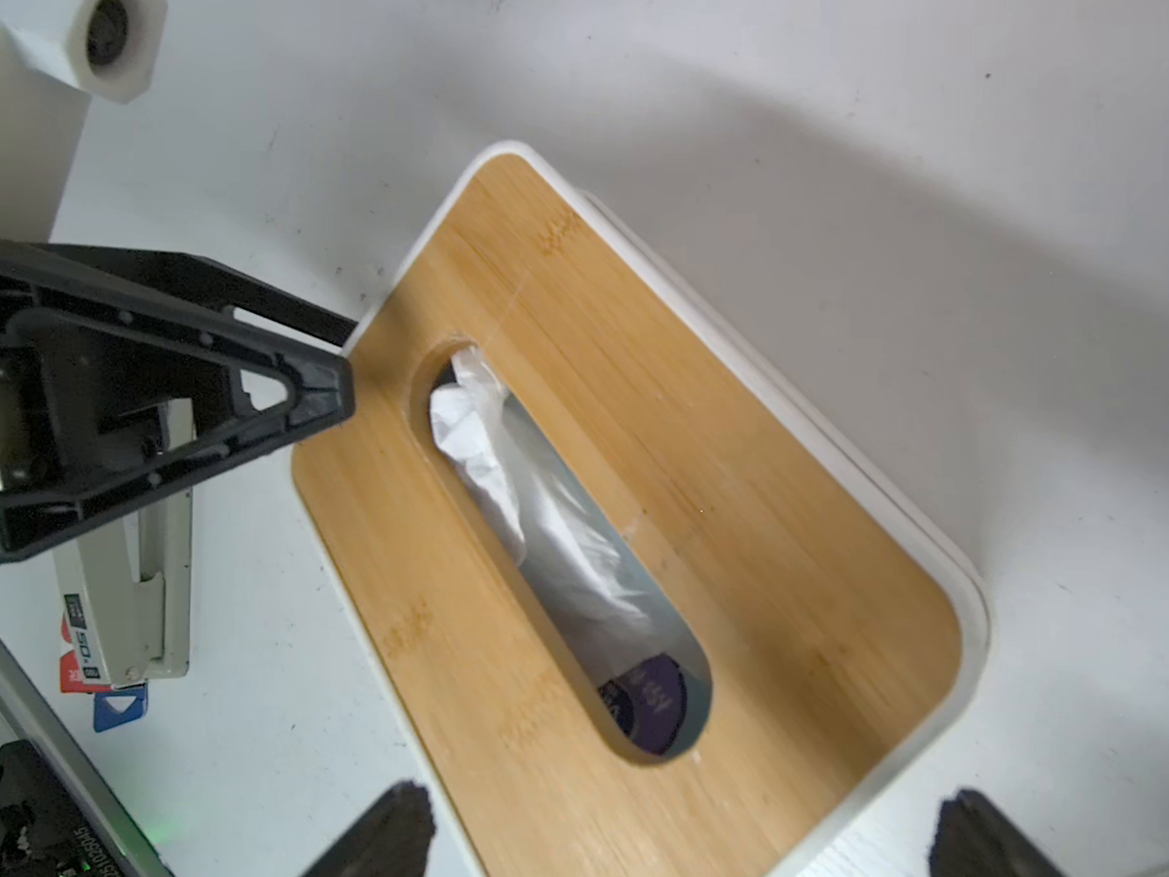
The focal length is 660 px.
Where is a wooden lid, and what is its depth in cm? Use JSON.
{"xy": [739, 580], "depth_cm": 14.6}
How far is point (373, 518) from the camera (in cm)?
18.4
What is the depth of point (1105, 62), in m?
0.204
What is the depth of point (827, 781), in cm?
13.5
